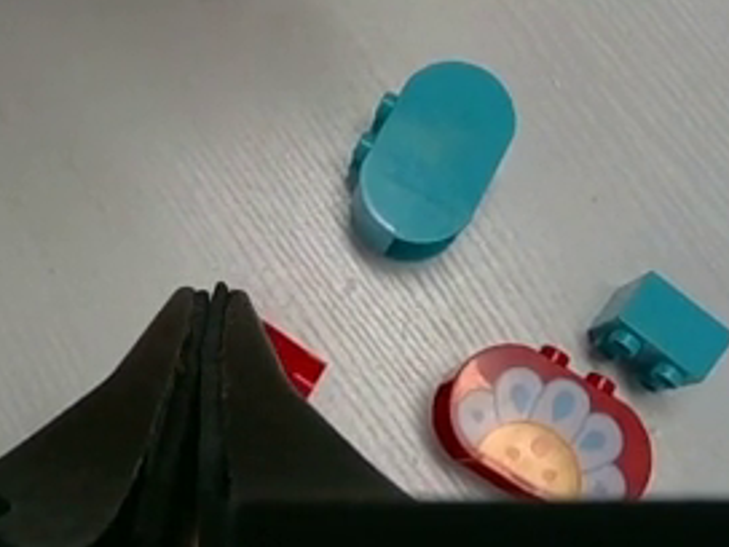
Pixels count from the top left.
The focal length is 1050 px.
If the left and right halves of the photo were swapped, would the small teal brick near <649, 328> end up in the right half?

No

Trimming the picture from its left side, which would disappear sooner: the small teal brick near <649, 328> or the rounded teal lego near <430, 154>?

The rounded teal lego

